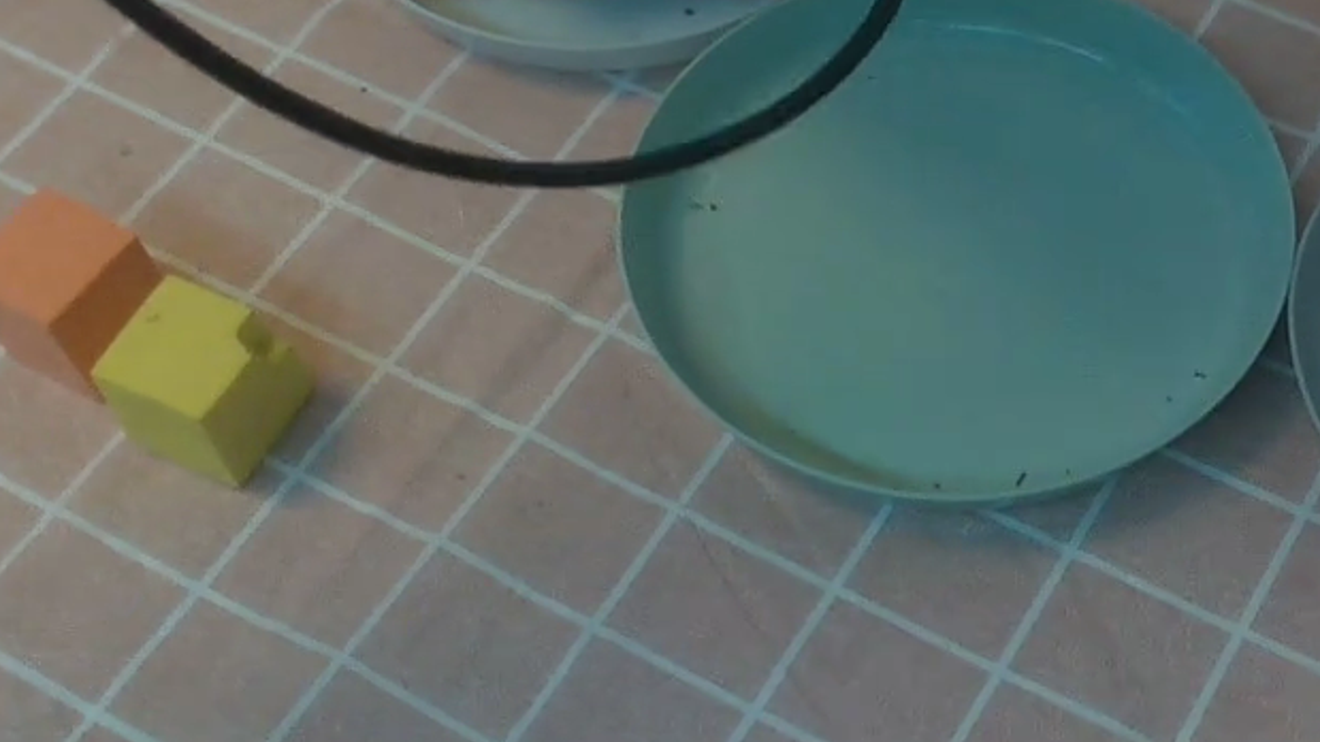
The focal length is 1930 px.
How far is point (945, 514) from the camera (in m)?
0.51
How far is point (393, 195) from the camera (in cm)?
56.8
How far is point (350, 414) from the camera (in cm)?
52.9
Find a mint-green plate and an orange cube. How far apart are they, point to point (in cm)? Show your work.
Mint-green plate: at (962, 284), depth: about 54.4 cm
Orange cube: at (62, 273), depth: about 51.1 cm
Difference in the image plane: about 23.8 cm
Depth difference = 54.4 - 51.1 = 3.3 cm
Distance = sqrt(difference in the image plane^2 + depth difference^2) = sqrt(23.8^2 + 3.3^2) = 24.0 cm
